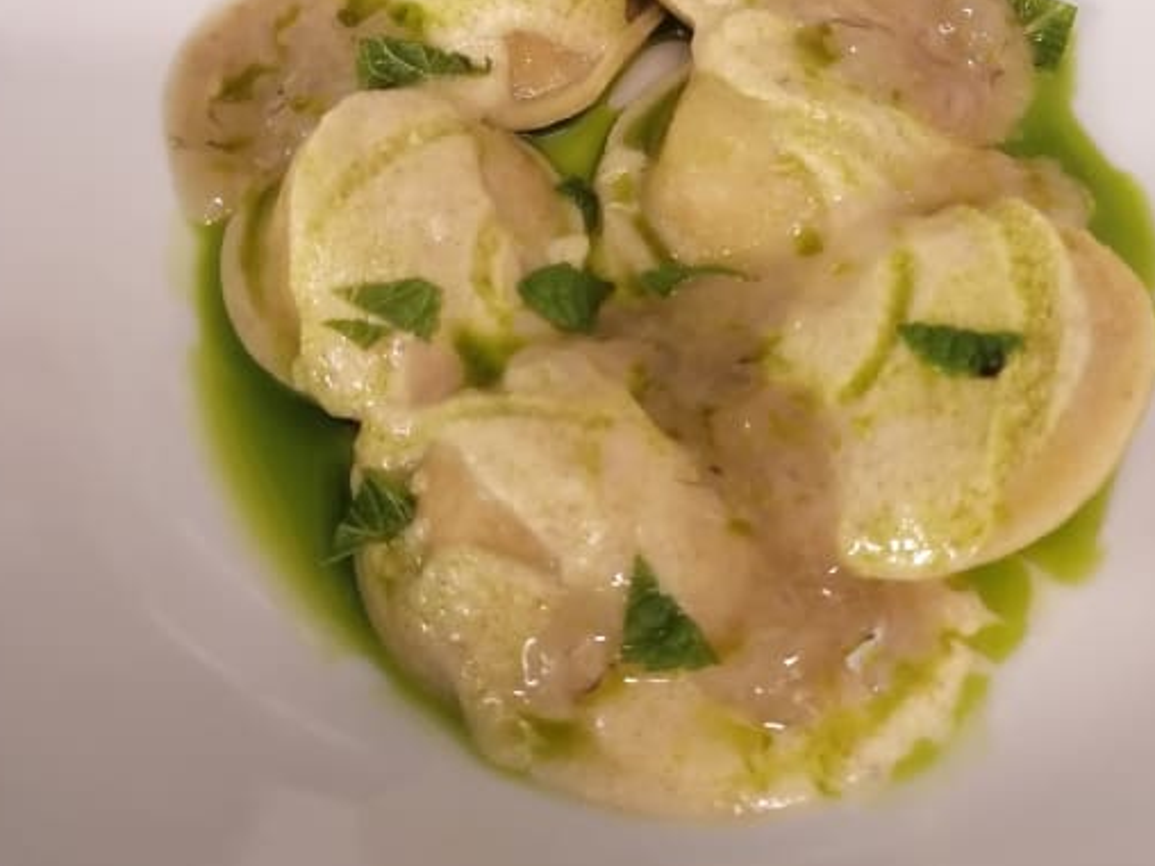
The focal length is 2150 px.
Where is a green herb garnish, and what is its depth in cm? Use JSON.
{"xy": [408, 62], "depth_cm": 32.6}
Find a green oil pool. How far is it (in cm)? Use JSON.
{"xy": [317, 451], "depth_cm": 30.8}
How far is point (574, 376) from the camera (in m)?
0.29
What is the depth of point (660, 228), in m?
0.33
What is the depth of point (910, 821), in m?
0.26
